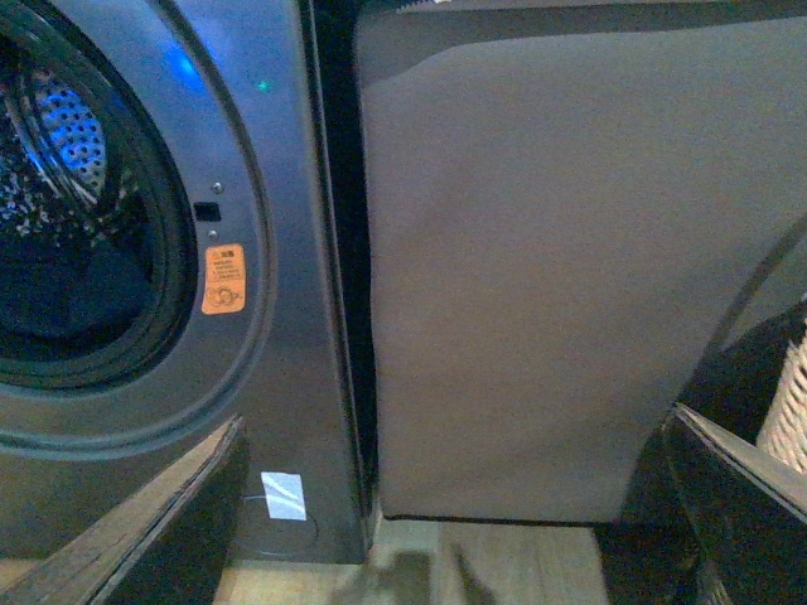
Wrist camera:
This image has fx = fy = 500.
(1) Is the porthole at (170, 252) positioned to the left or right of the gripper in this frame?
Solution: Left
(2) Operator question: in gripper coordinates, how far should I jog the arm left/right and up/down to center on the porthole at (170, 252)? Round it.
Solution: Left by 0.18 m, then down by 0.08 m
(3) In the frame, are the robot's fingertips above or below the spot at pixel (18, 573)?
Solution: Above
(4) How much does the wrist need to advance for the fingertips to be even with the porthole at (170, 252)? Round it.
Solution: 0.26 m
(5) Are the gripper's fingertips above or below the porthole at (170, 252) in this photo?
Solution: Below
